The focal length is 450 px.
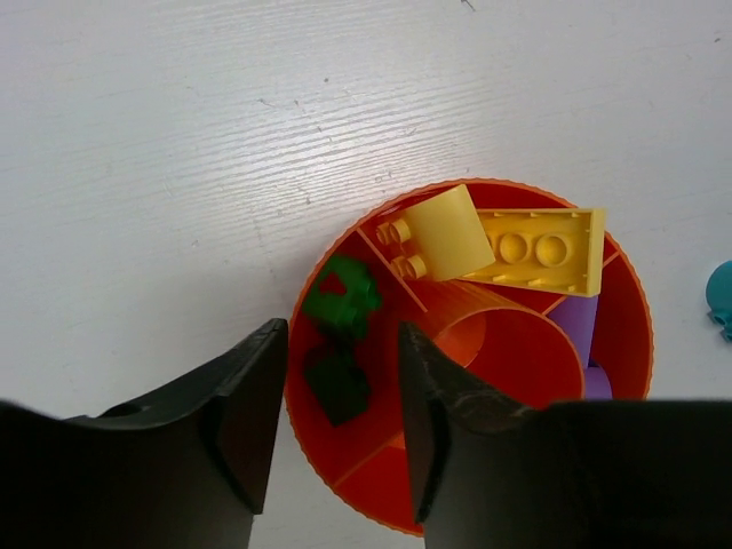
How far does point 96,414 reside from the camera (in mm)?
262

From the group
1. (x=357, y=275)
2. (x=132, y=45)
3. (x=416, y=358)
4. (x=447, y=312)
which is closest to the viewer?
(x=416, y=358)

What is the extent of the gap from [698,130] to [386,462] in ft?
0.87

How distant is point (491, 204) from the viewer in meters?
0.18

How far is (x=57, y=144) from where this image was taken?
0.24m

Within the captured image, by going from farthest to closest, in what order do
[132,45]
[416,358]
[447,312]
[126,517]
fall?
[132,45] > [447,312] > [416,358] > [126,517]

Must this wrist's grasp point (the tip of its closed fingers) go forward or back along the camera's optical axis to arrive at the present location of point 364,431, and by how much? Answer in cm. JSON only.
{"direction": "forward", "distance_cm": 4.3}

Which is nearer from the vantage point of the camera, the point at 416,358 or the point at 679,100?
the point at 416,358

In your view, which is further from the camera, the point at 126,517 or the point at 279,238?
the point at 279,238

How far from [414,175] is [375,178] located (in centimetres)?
2.3

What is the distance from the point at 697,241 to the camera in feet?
0.91

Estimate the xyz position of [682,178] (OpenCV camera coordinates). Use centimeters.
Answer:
(19.8, -6.1, 27.1)

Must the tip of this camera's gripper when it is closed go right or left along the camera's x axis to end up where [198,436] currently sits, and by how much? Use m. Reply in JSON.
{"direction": "left", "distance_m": 0.021}

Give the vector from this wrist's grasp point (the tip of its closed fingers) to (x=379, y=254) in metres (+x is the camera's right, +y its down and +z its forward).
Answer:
(0.014, -0.026, 0.031)

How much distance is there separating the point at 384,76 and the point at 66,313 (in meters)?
0.22

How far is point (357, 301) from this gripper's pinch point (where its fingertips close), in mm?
52

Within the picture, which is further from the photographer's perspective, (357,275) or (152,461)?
(357,275)

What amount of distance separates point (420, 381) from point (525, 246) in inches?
3.94

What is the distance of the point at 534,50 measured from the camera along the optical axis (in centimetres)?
25.3

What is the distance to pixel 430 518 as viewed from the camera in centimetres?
8.8

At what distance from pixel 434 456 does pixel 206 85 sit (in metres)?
0.23

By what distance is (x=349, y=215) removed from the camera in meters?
0.26

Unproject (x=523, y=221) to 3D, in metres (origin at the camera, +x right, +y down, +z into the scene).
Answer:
(0.065, -0.023, 0.175)

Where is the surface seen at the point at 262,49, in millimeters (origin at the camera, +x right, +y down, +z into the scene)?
(-51, -124, 242)

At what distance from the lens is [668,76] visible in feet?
0.86

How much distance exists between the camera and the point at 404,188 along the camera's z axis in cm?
25.8

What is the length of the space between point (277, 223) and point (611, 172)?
0.20 metres
